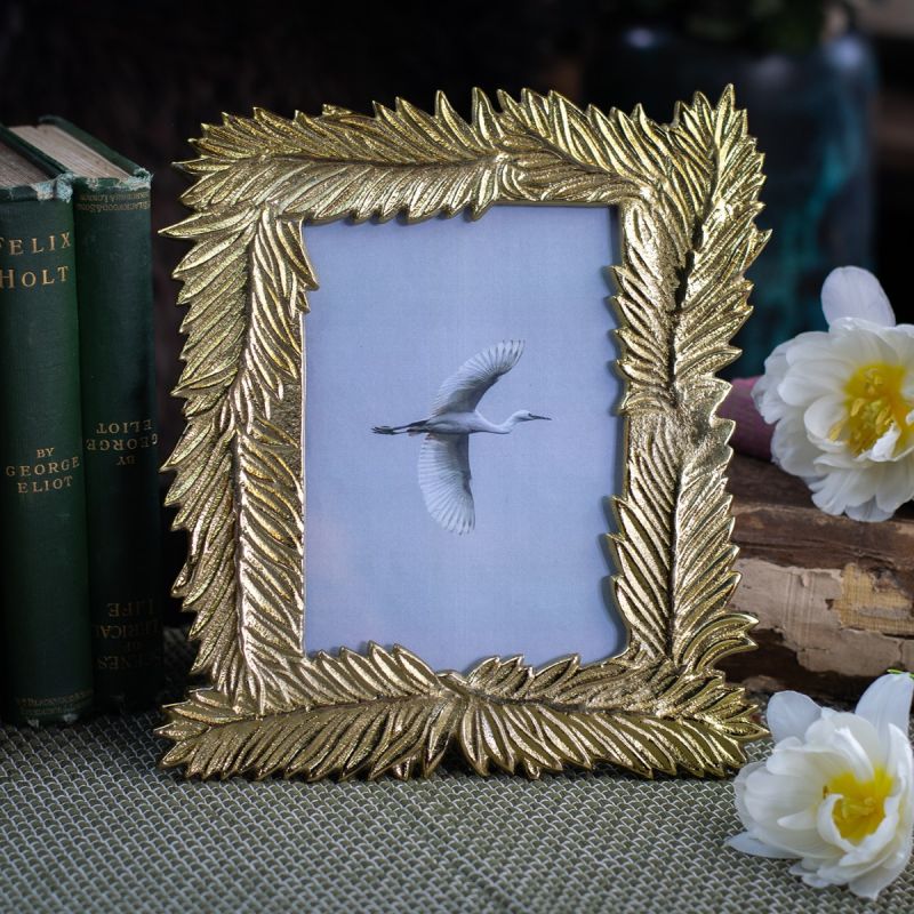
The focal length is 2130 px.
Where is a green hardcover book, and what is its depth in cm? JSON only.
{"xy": [113, 410], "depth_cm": 76.9}
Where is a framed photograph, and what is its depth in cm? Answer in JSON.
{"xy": [462, 438], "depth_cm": 74.2}
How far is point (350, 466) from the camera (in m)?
0.74
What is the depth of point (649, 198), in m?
0.74
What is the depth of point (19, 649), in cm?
77.1
